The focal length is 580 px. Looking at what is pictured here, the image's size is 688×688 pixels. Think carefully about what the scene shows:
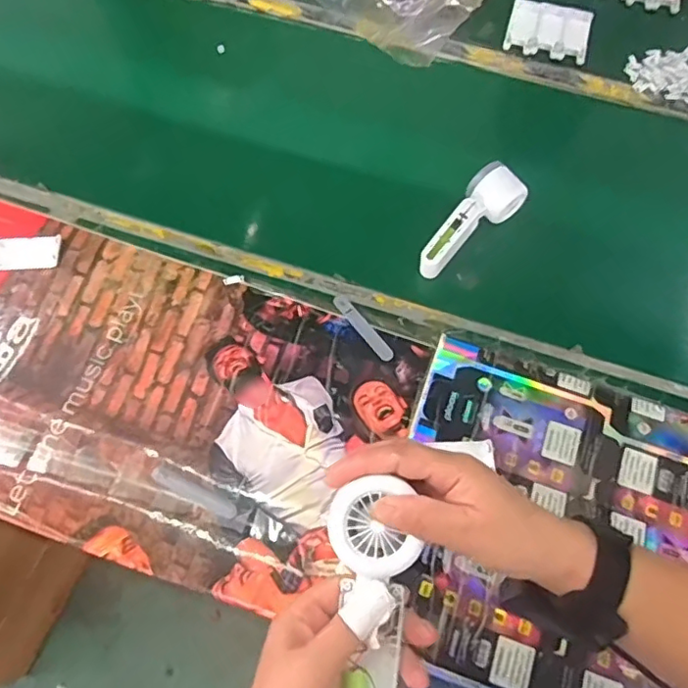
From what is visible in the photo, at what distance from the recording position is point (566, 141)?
0.892 metres

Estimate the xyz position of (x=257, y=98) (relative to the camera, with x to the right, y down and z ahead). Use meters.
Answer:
(-0.176, -0.501, 1.168)

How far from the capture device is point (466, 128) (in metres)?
1.037

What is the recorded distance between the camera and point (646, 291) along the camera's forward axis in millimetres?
937

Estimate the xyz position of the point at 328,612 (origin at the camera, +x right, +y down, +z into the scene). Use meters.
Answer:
(-0.009, 0.162, 0.354)

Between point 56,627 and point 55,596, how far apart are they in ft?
0.191

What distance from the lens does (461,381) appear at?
0.620 metres

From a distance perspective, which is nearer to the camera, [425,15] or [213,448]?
[425,15]

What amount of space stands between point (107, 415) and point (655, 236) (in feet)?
2.641

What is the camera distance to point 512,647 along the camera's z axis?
0.527 metres

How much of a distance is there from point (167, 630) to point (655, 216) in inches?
46.22

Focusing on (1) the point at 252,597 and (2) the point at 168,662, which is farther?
(2) the point at 168,662

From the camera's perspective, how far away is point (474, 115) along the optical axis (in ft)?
3.315

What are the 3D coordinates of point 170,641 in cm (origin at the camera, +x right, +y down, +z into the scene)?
(-34.7, 59.5, 118.6)

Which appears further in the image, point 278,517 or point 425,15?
point 278,517

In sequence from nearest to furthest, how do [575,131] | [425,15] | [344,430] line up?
[425,15] < [344,430] < [575,131]

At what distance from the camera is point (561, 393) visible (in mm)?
613

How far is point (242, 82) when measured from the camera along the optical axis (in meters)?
1.146

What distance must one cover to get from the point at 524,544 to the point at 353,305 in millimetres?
378

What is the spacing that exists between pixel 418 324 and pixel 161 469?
0.312 m

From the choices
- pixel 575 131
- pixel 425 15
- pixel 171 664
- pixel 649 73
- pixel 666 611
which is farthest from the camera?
pixel 171 664

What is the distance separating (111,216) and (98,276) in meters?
0.090

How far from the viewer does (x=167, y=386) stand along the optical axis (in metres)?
0.629
